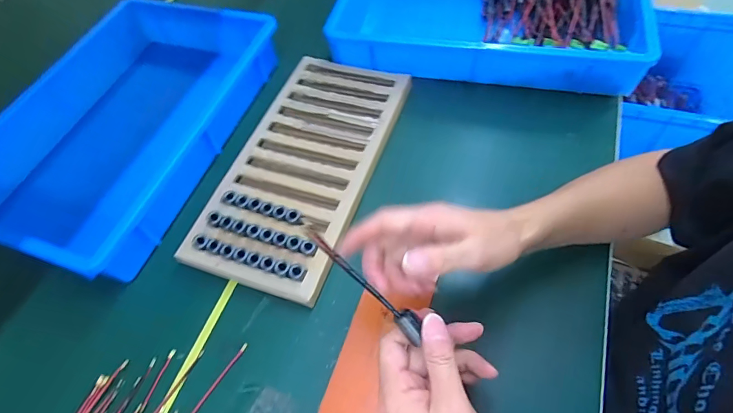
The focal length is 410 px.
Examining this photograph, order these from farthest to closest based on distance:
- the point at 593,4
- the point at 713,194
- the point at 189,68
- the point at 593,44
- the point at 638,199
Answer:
the point at 189,68, the point at 593,4, the point at 593,44, the point at 638,199, the point at 713,194

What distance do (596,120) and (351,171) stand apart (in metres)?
0.34

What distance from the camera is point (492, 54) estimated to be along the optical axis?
1.759 ft

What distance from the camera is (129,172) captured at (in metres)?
0.59

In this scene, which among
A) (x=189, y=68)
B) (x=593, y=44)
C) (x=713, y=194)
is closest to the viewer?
(x=713, y=194)

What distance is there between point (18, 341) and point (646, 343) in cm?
78.4

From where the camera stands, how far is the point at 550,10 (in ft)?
1.94

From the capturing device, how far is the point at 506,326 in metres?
0.44

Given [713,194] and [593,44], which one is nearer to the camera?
[713,194]

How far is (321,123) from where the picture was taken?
56.7 centimetres

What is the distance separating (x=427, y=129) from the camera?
0.59 metres

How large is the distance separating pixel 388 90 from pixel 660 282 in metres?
0.40

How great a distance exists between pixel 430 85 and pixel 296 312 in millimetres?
381

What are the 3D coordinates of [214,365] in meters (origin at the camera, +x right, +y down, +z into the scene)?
(-0.160, 0.166, 0.425)

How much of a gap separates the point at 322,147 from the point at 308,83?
0.415ft

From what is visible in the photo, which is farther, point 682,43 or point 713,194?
point 682,43

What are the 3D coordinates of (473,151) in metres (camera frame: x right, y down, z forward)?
(0.156, -0.080, 0.593)

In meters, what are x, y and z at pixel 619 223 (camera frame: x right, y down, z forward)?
(0.250, 0.017, 0.400)

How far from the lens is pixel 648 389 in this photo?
35.7 cm

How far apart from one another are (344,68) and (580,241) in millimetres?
408

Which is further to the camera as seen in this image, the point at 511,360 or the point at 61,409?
the point at 61,409

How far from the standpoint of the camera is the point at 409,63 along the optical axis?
0.59 meters

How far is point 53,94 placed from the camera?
65.2 cm
